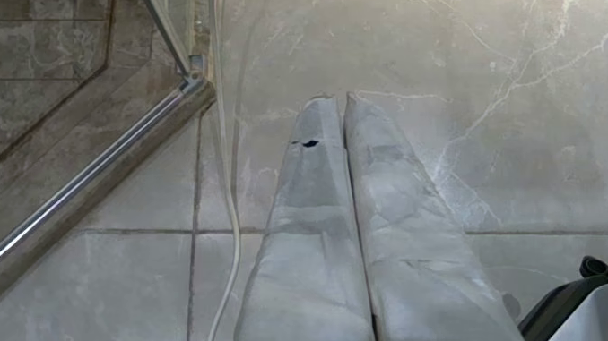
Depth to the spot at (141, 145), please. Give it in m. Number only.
0.648

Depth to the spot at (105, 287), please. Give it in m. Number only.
0.639

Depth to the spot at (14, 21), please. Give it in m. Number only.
0.685

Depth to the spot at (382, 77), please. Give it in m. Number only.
0.704

